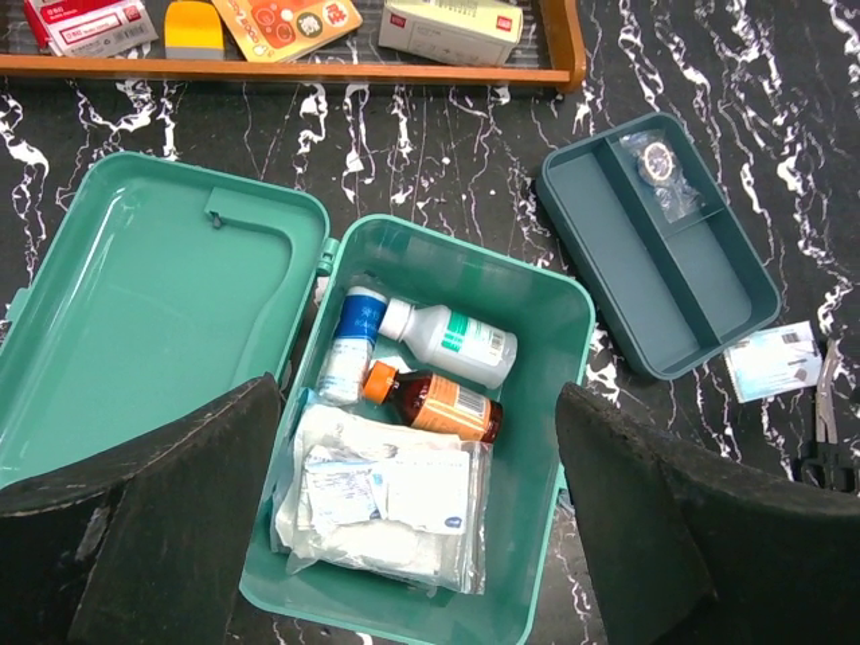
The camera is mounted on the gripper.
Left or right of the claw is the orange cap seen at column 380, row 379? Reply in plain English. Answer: The orange cap seen at column 380, row 379? left.
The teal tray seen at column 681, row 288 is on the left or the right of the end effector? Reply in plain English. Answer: I'm going with right.
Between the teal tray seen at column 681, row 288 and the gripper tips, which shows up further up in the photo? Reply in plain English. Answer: The teal tray seen at column 681, row 288 is further up in the photo.
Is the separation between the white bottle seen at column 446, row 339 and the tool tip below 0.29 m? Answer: yes
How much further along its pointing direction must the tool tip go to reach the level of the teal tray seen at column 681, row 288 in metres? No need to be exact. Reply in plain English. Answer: That'd be 0.24 m.
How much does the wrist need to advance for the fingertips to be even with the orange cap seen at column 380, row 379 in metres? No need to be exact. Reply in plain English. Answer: Looks like 0.13 m.
